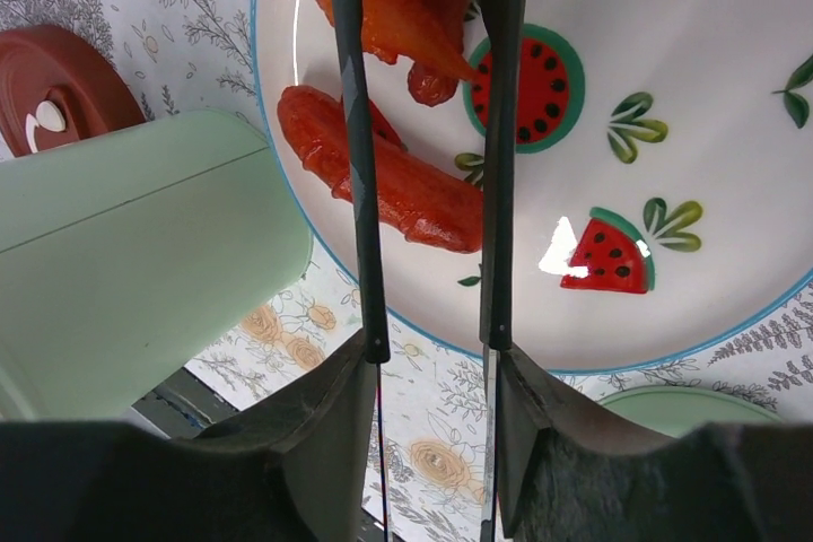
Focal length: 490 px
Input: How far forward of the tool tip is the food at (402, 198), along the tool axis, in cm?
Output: 5.2
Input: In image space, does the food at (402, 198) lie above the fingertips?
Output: yes
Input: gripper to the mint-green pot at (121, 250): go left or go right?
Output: left
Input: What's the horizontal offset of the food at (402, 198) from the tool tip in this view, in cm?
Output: left by 1.0
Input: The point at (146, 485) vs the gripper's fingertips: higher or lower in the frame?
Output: lower
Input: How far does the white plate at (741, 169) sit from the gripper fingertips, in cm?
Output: 10.6
